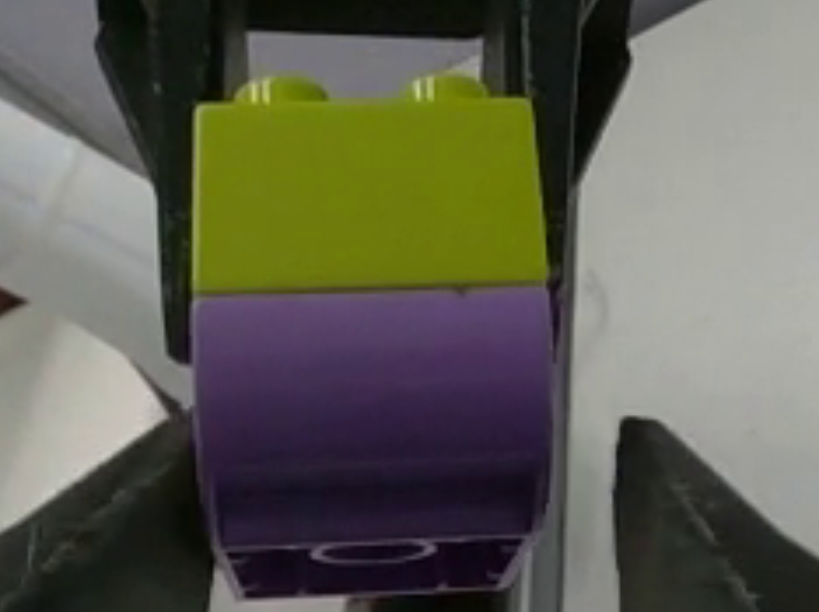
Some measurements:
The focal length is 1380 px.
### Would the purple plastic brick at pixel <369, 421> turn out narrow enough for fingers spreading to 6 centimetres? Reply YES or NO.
YES.

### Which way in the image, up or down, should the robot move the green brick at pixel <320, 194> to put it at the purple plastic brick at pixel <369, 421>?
Down.

